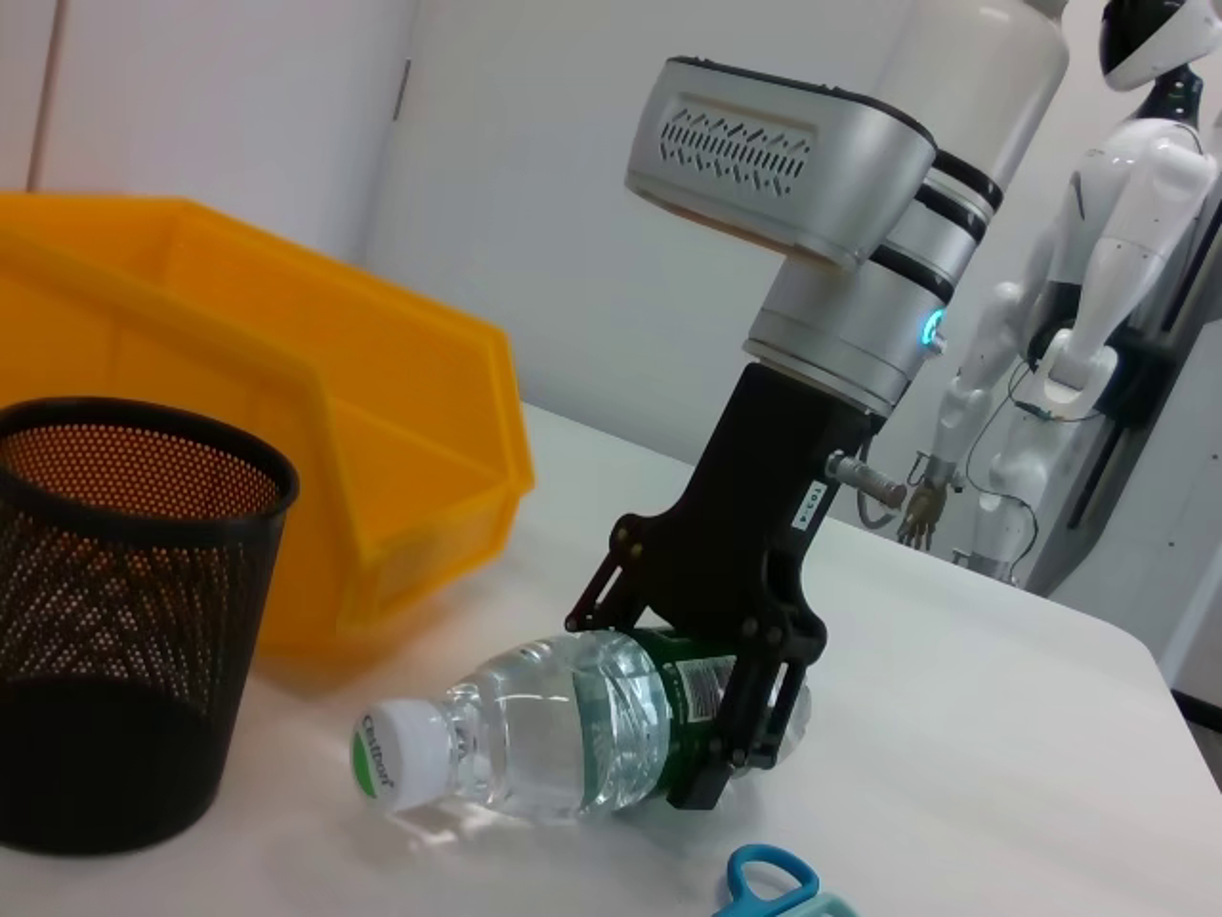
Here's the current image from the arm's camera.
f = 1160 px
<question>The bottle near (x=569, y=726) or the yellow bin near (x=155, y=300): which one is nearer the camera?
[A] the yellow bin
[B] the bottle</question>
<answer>B</answer>
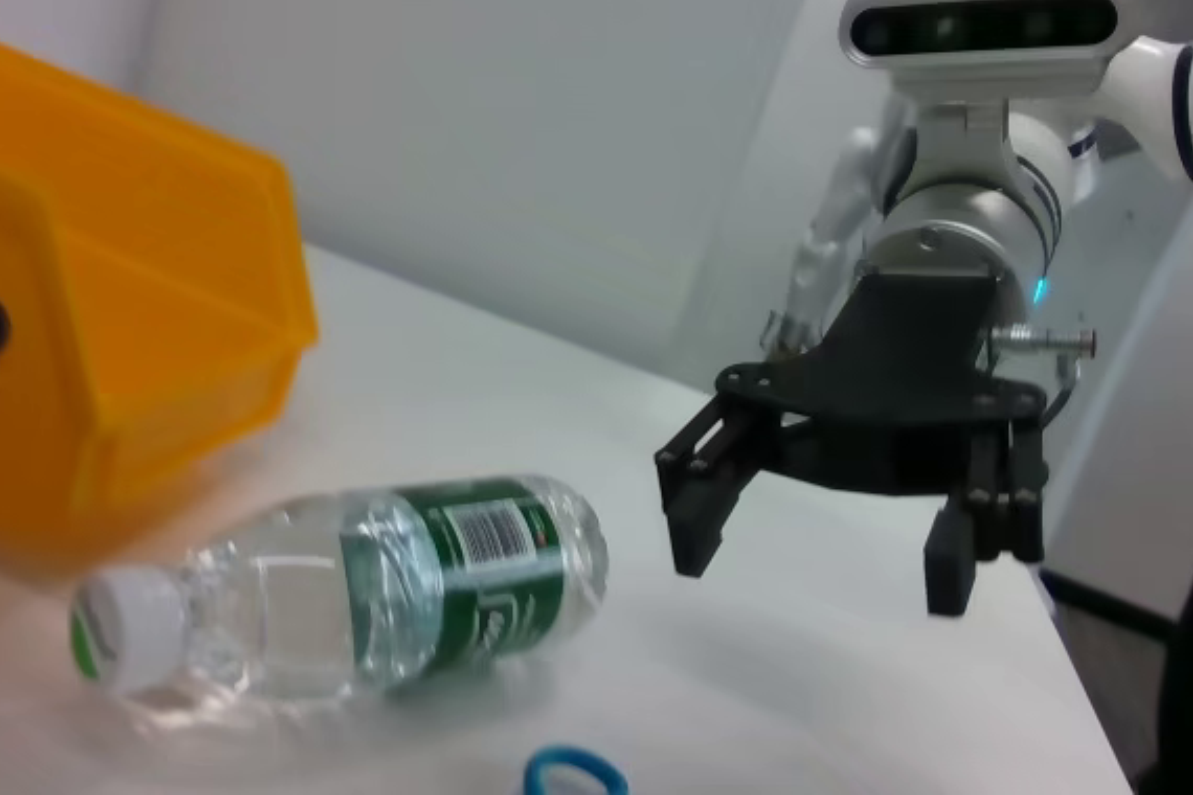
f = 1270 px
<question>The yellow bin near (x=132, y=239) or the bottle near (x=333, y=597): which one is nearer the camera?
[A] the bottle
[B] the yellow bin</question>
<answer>A</answer>
